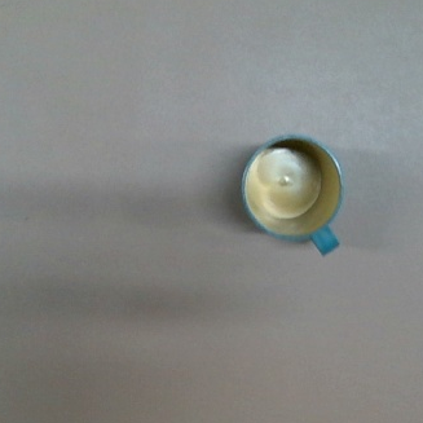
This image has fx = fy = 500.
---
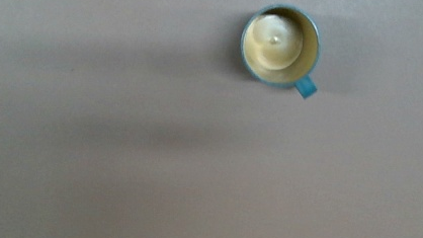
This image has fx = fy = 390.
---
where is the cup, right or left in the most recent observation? right
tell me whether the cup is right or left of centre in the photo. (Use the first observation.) right
